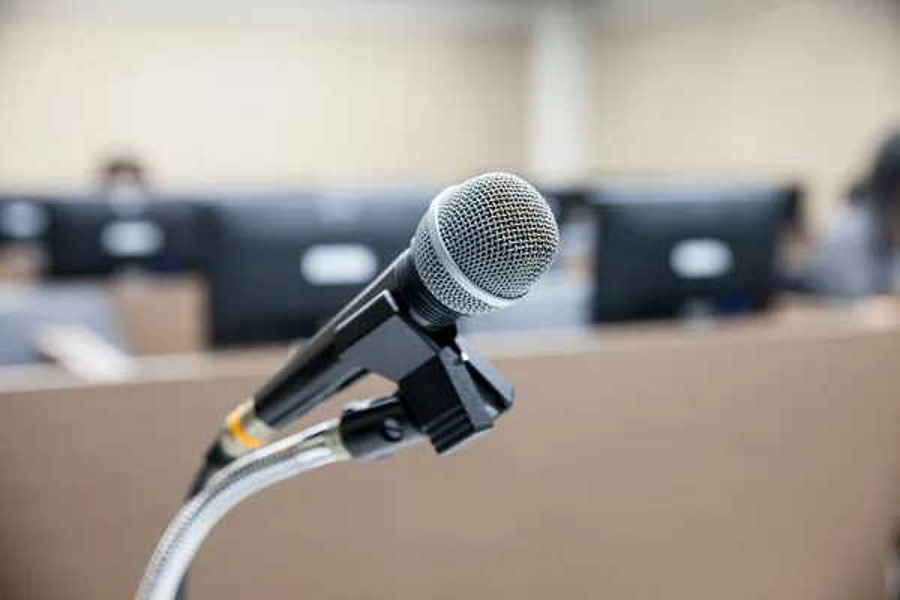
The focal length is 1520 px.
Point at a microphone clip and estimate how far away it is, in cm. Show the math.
Location: (423, 377)
Edge pixels: (345, 320), (491, 426)
Span in the image = sqrt((491 - 345)**2 + (426 - 320)**2) = 180 px
Actual span ~ 7.0 cm
Depth = focal length * actual span / span in the image = 1520 * 7.0 / 180 = 59.1 cm
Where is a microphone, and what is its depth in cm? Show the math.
Location: (425, 287)
Edge pixels: (218, 449), (542, 200)
Span in the image = sqrt((542 - 218)**2 + (449 - 200)**2) = 409 px
Actual span ~ 15.2 cm
Depth = focal length * actual span / span in the image = 1520 * 15.2 / 409 = 56.5 cm
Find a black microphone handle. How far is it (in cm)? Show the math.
Location: (323, 356)
Edge pixels: (257, 417), (422, 282)
Span in the image = sqrt((422 - 257)**2 + (417 - 282)**2) = 213 px
Actual span ~ 8.6 cm
Depth = focal length * actual span / span in the image = 1520 * 8.6 / 213 = 61.4 cm
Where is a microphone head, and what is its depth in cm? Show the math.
Location: (485, 243)
Edge pixels: (428, 288), (542, 198)
Span in the image = sqrt((542 - 428)**2 + (288 - 198)**2) = 145 px
Actual span ~ 5.4 cm
Depth = focal length * actual span / span in the image = 1520 * 5.4 / 145 = 56.6 cm
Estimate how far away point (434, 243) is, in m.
0.559
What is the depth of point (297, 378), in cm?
61.8
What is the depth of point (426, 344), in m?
0.581
